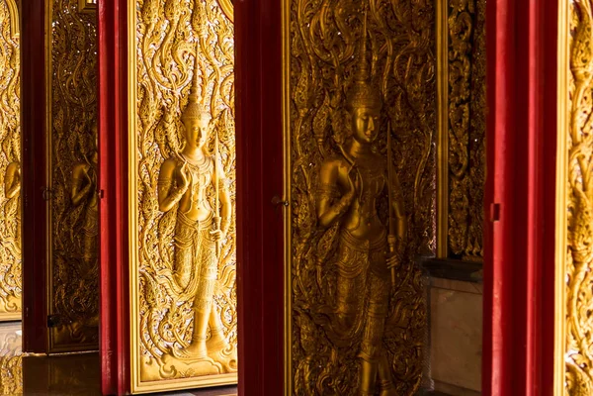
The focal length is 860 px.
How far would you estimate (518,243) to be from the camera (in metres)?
2.01

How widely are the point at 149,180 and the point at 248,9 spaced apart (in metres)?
1.48

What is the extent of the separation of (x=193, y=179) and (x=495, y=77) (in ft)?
10.8

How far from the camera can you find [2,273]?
8438 mm

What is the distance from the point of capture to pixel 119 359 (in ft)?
16.4

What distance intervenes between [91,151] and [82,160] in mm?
92

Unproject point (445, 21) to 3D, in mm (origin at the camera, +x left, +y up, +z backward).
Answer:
(-520, 617, -3012)

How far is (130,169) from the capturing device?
16.3 feet

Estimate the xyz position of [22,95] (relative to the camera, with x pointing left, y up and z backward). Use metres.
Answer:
(2.05, 0.76, -6.44)

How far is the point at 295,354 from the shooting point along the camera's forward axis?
12.4 feet

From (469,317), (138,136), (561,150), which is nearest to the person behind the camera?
(561,150)

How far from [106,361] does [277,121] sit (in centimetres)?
206

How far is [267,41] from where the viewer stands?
3.86m

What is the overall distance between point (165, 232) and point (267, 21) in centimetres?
171

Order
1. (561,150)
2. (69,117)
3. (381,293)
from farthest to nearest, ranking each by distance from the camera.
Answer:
1. (69,117)
2. (381,293)
3. (561,150)

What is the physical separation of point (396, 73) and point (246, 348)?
4.84 ft

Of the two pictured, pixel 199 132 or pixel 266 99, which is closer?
pixel 266 99

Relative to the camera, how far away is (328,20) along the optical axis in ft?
11.7

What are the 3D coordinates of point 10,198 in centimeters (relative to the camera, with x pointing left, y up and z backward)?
(279, 0, -840)

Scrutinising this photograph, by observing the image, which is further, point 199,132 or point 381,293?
point 199,132

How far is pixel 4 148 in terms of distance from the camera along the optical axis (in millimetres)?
8344

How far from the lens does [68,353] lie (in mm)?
6387

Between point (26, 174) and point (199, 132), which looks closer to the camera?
point (199, 132)
